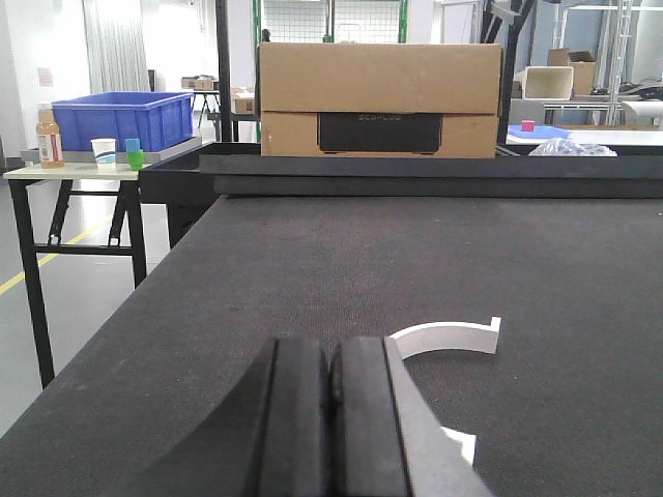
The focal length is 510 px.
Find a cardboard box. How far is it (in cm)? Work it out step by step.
Pixel: (379, 98)
Edge pixels: (259, 98), (498, 102)
Size in pixels = √((498 - 259)² + (102 - 98)²) = 239 px
True size ≈ 46.5 cm
Depth = focal length × true size / size in pixels = 510 × 46.5 / 239 = 99.2 cm
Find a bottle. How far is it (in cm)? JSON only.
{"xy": [49, 136], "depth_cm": 147.6}
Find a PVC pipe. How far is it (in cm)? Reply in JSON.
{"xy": [448, 338], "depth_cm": 46.1}
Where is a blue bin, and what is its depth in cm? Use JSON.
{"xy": [119, 117], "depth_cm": 158.5}
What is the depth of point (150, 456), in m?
0.34
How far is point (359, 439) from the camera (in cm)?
7.8
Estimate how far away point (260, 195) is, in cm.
102.9
